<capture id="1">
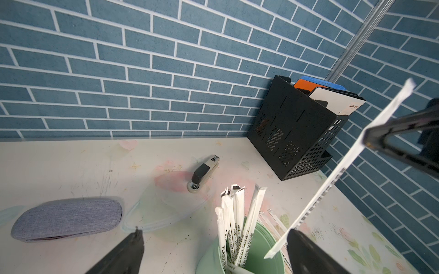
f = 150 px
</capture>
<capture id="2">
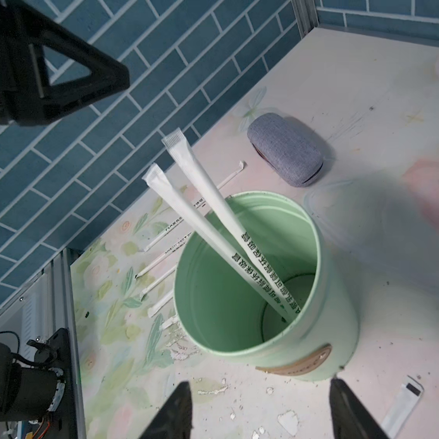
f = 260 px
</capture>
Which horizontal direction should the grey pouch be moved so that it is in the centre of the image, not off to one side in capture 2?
left
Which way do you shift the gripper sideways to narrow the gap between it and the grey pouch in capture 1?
left
